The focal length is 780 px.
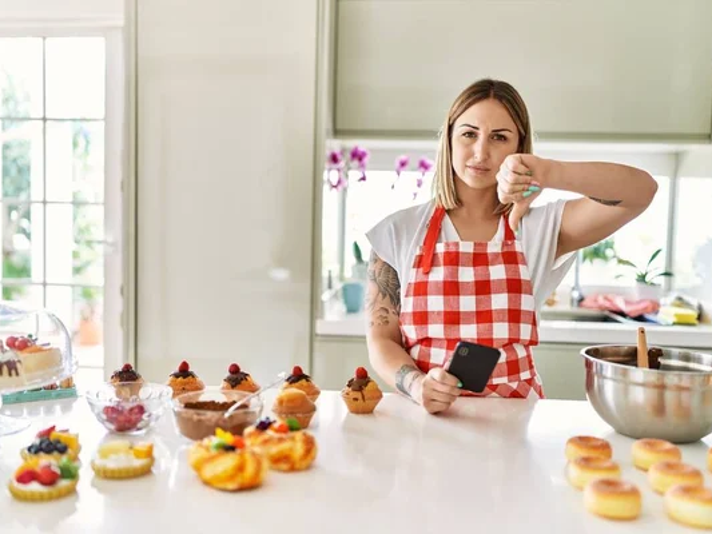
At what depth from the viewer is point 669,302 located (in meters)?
2.85

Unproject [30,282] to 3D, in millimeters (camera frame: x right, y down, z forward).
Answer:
(-1247, 59, 2956)

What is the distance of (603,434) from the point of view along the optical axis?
4.32 feet

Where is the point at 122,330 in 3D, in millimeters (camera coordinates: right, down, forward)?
(-818, 222, 2710)

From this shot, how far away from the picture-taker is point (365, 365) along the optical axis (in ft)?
8.46

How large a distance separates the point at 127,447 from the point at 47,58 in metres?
2.26

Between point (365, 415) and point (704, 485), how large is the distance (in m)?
0.55

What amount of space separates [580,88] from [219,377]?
1555 mm

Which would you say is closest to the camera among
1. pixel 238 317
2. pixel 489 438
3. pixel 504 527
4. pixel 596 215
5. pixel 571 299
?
pixel 504 527

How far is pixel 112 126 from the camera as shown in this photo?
2.80 metres

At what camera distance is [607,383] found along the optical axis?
127 cm

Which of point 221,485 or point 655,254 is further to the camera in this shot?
point 655,254

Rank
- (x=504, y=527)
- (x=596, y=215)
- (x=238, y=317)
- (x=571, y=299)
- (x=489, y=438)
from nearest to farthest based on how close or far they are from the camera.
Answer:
1. (x=504, y=527)
2. (x=489, y=438)
3. (x=596, y=215)
4. (x=238, y=317)
5. (x=571, y=299)

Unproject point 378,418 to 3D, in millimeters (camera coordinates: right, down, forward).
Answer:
(40, 266, 1367)

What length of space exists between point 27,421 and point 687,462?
107 centimetres

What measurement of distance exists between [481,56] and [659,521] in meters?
1.96

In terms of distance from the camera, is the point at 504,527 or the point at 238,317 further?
the point at 238,317

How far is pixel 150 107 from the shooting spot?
8.52 feet

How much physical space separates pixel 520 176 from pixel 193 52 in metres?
1.54

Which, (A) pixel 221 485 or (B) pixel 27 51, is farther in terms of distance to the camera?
(B) pixel 27 51

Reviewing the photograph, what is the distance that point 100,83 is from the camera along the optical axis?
9.60 feet

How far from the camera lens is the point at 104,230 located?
2814 mm

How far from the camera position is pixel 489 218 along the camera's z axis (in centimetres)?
181
